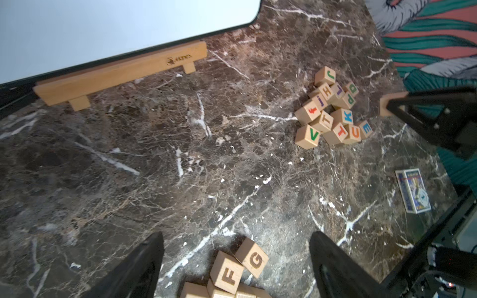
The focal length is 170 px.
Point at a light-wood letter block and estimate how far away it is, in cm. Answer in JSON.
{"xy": [227, 269], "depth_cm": 20.8}
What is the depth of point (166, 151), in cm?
24.4
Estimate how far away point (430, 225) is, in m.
0.403
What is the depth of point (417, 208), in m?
0.370
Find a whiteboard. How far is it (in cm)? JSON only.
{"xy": [55, 34], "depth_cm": 15.8}
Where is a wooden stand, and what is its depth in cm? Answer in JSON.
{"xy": [70, 87], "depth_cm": 17.4}
